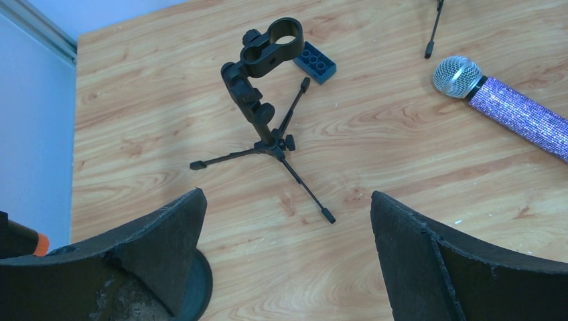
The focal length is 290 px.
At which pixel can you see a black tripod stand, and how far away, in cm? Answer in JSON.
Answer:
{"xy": [256, 108], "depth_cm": 26.2}

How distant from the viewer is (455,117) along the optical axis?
0.389 metres

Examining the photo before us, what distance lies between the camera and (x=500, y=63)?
403 millimetres

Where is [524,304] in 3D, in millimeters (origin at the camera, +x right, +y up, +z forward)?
(45, -27, 55)

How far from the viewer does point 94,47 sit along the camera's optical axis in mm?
533

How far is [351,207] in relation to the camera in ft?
1.223

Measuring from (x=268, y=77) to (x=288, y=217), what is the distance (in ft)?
0.724

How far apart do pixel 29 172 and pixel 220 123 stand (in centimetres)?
29.2

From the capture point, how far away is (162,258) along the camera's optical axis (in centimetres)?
9.8

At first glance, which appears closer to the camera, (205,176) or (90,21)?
(205,176)

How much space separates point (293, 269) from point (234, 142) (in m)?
0.197

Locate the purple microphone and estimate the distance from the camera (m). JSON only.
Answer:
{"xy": [519, 116], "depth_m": 0.347}

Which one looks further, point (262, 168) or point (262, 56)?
point (262, 168)

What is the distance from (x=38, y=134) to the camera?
0.459 meters

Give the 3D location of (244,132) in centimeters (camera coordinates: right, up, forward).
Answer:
(-6.7, 4.5, 43.1)

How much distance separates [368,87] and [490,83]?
151 mm

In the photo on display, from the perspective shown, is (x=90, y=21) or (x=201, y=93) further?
(x=90, y=21)

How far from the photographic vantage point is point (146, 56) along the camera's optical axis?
50.7 cm

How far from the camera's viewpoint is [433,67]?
0.417 meters
